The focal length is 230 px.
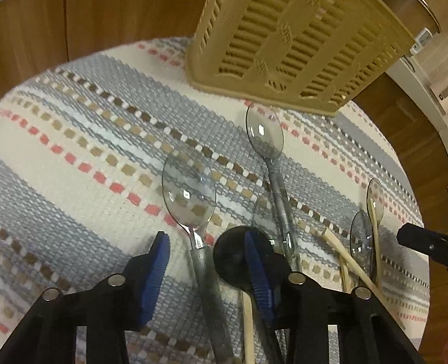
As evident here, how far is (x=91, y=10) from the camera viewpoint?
22.0 centimetres

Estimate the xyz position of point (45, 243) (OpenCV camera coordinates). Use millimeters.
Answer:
(-103, 37, 99)

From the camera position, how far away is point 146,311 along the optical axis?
66 millimetres

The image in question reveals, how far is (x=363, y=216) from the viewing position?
0.671ft

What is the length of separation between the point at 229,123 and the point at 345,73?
0.404 ft

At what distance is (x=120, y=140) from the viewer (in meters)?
0.140

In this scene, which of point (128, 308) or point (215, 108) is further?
point (215, 108)

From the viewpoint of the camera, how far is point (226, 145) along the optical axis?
171 mm

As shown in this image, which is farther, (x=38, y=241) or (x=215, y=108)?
(x=215, y=108)

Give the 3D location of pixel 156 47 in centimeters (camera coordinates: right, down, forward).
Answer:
(-6.3, -13.2, 18.6)

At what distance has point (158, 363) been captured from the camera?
0.097 metres

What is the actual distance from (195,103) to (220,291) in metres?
0.141

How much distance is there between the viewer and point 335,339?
142 mm

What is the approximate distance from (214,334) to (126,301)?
0.254ft

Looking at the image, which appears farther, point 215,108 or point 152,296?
point 215,108

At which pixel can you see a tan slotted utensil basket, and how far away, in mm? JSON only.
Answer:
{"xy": [294, 28], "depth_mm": 129}

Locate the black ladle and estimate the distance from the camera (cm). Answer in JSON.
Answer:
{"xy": [231, 261], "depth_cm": 13.0}

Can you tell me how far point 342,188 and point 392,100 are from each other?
44.8 centimetres

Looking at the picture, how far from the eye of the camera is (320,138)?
22.0 centimetres

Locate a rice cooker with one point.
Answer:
[405,6]

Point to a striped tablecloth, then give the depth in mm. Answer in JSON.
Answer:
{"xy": [60, 142], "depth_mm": 122}
